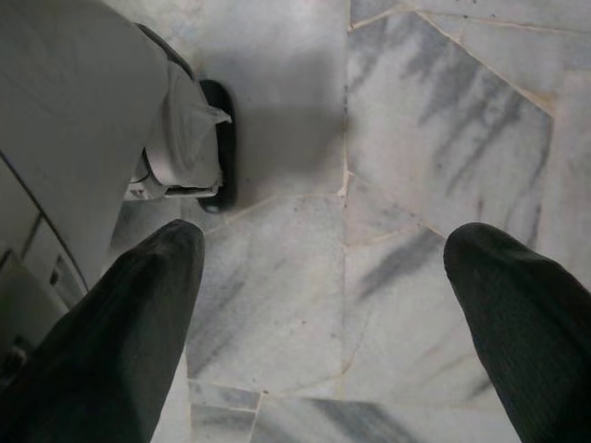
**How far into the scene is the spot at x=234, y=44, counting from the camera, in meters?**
Looks like 0.548 meters.

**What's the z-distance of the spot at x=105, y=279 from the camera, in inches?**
It's roughly 2.7 inches from the lens.

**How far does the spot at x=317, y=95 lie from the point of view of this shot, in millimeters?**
568 millimeters, roughly.

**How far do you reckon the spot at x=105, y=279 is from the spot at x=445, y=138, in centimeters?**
Just about 60.1 centimeters.

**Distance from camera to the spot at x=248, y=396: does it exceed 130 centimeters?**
No.

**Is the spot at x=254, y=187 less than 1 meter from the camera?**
Yes.

